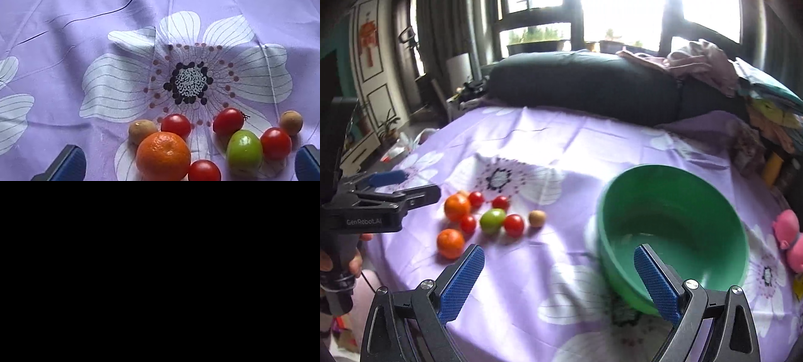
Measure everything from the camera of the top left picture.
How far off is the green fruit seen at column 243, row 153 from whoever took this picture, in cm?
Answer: The camera's distance to the green fruit seen at column 243, row 153 comes out to 20.2cm.
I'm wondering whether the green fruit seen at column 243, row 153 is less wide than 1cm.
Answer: no
